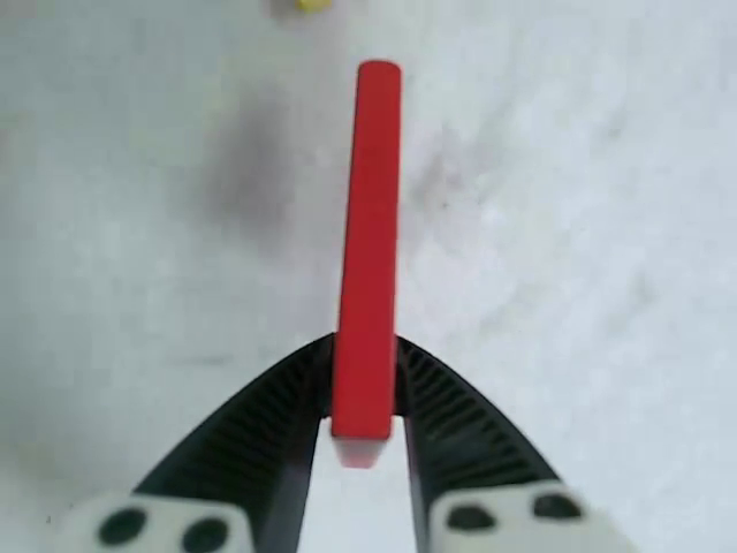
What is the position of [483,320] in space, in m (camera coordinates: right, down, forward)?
(0.030, 0.013, 0.151)

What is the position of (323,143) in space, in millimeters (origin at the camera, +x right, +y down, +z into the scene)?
(-15, -35, 134)

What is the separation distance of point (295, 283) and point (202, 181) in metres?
0.037

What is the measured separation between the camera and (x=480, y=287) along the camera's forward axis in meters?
0.148

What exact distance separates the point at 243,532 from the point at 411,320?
87mm

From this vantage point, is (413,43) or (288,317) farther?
(288,317)

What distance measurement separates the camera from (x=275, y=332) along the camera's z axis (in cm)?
15.2

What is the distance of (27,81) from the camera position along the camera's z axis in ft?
0.423

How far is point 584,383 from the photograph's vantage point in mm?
158

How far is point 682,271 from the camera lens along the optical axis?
14.6 cm

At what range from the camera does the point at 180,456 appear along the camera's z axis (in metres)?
0.086

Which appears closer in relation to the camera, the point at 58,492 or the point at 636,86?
the point at 636,86

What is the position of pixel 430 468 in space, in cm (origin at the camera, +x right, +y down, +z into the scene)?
(0.8, 3.1, 8.4)

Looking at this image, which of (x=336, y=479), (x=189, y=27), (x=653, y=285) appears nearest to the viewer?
(x=189, y=27)

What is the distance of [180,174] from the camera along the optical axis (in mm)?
137

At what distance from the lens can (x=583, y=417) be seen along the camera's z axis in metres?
0.162

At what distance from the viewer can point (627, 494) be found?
17.2cm

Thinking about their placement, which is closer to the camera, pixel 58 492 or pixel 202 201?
pixel 202 201

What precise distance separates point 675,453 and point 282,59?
16.6cm

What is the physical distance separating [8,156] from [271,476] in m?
0.114

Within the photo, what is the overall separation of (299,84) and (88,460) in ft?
0.442

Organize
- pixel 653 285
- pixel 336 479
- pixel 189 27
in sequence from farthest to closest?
pixel 336 479 → pixel 653 285 → pixel 189 27

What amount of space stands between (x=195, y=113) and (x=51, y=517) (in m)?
0.144
